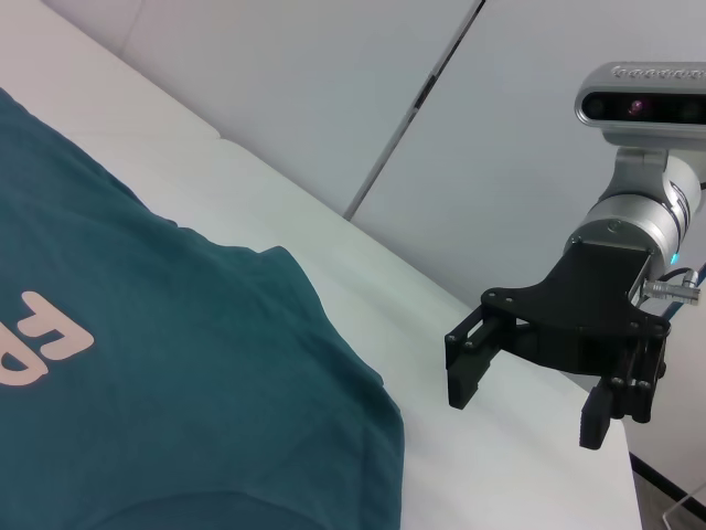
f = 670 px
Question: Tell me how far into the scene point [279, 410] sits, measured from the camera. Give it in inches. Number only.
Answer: 15.6

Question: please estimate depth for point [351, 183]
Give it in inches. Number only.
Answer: 33.1

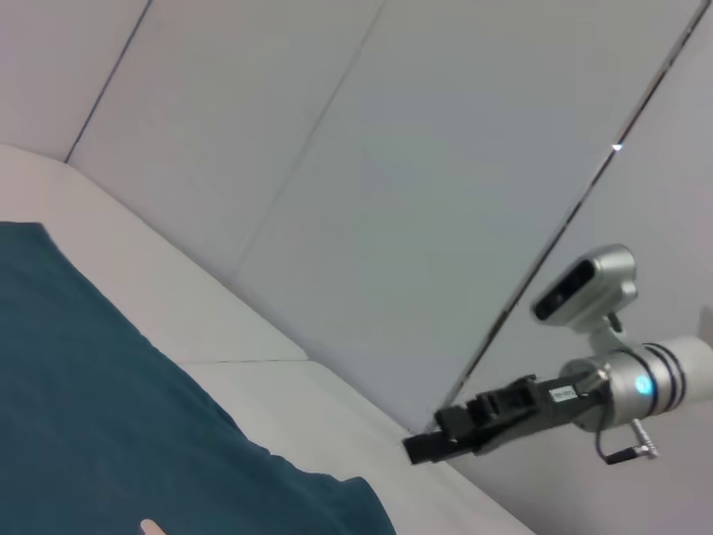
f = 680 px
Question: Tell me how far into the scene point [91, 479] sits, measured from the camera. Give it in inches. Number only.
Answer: 17.2

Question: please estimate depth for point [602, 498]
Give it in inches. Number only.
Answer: 31.6

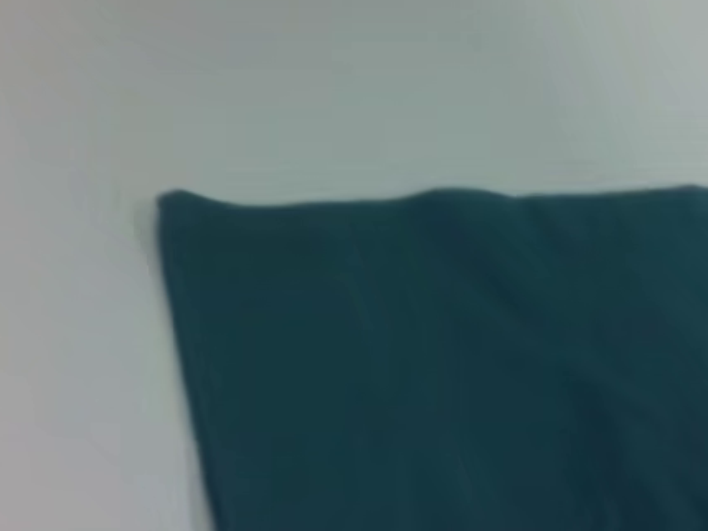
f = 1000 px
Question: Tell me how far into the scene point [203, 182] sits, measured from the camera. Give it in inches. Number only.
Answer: 17.7

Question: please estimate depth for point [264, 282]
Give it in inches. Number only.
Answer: 16.1

